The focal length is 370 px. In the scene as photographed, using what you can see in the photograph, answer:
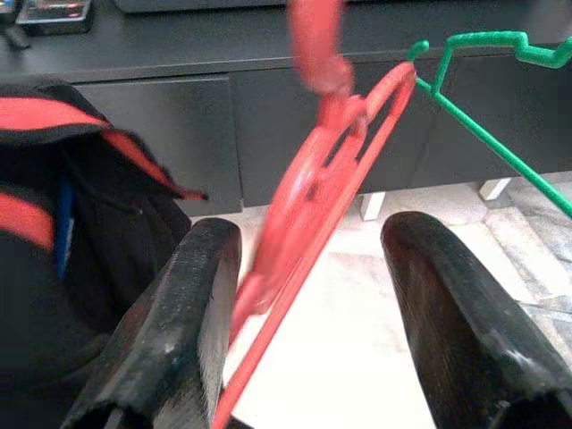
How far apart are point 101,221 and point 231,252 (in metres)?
0.15

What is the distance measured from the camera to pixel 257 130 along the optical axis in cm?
60.9

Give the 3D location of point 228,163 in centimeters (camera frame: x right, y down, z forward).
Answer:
(-11.1, -9.4, 66.5)

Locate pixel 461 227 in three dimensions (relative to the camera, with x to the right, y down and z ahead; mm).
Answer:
(471, 36, 976)

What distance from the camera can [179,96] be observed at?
52.9 cm

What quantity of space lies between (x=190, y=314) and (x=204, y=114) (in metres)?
0.54

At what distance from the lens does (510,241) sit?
3.140 ft

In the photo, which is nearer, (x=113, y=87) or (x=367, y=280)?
(x=113, y=87)

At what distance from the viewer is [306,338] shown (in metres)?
0.81

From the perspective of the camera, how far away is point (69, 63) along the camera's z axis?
50.5cm

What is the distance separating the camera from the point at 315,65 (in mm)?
82

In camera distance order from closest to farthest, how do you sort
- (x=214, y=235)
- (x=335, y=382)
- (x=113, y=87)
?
(x=214, y=235) < (x=113, y=87) < (x=335, y=382)

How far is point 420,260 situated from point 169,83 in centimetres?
51.9

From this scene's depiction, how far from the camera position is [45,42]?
0.53 metres

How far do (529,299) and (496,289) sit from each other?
992 millimetres

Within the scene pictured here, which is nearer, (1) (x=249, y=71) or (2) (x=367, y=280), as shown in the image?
(1) (x=249, y=71)

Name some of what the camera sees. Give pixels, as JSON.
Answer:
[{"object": "red hanger", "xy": [313, 188]}, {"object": "green hanger", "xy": [490, 139]}]

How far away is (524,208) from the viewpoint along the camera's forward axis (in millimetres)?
1019
